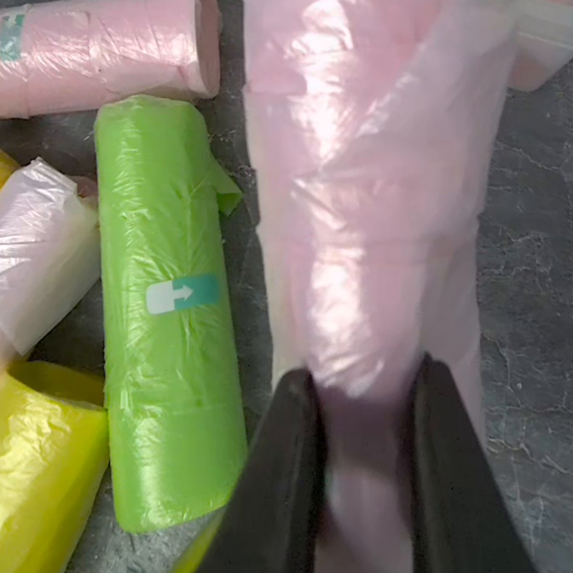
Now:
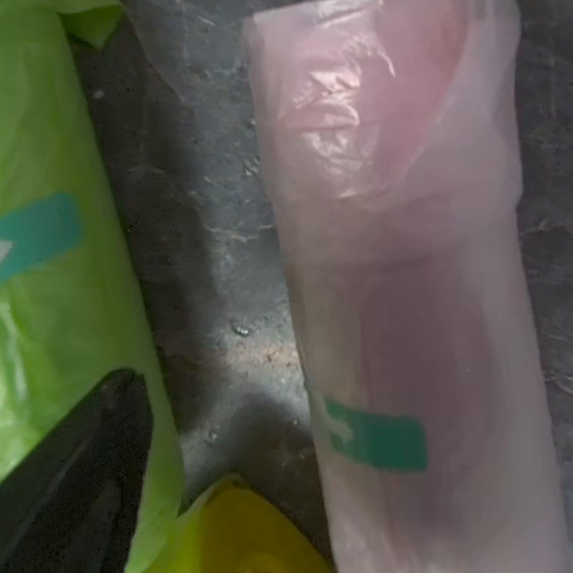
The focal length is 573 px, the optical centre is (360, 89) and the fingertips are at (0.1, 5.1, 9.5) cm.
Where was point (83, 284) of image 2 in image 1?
[218, 323]
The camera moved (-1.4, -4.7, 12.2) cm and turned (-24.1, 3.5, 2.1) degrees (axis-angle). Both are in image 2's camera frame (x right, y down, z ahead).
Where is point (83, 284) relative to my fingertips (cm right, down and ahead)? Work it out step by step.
Same point in image 1: (218, 323)
Lens distortion: small, but non-square pixels can throw off triangulation
Depth by eye ≈ 11.2 cm
Right of the camera ≈ -5.4 cm
Down from the camera ≈ 3.6 cm
From the fingertips = (right, down, depth) − fingertips = (-5.4, 3.6, 11.2) − (0.1, 5.1, 9.5) = (-5.5, -1.5, 1.7) cm
Between the fingers? no
